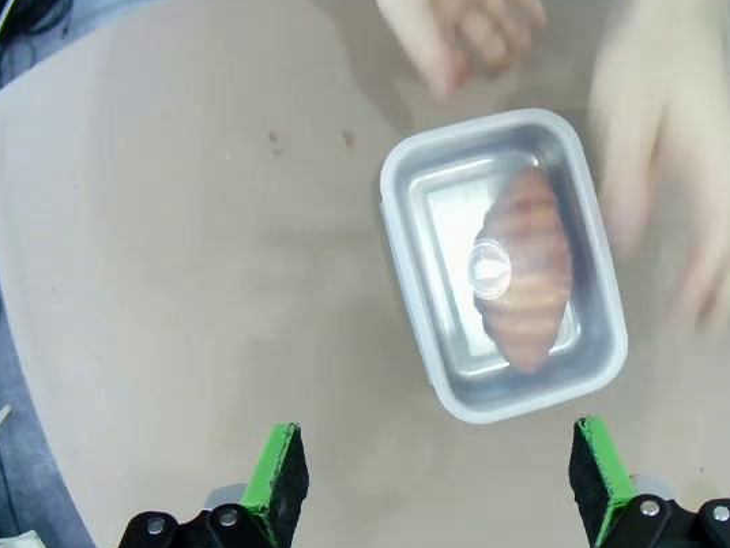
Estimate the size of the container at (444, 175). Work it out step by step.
Actual span ≈ 20.0 cm
Opposite edges: (468, 121), (539, 408)
Span in the image = √((539 - 468)² + (408 - 121)²) = 296 px
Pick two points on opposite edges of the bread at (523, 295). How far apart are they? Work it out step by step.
Actual span ≈ 14.3 cm
Opposite edges: (522, 371), (526, 171)
Span in the image = √((526 - 522)² + (371 - 171)²) = 200 px
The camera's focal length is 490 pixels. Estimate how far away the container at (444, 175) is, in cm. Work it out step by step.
Distance from the camera = focal length × actual span / span in the image = 490 × 20.0 / 296 = 33.1 cm
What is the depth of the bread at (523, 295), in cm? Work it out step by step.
Distance from the camera = focal length × actual span / span in the image = 490 × 14.3 / 200 = 35.0 cm
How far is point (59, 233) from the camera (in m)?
0.353
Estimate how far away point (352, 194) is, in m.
0.356
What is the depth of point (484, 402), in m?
0.348
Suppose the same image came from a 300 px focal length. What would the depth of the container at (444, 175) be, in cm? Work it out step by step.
Distance from the camera = focal length × actual span / span in the image = 300 × 20.0 / 296 = 20.3 cm
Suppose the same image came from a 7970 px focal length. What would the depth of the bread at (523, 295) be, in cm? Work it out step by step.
Distance from the camera = focal length × actual span / span in the image = 7970 × 14.3 / 200 = 569.9 cm
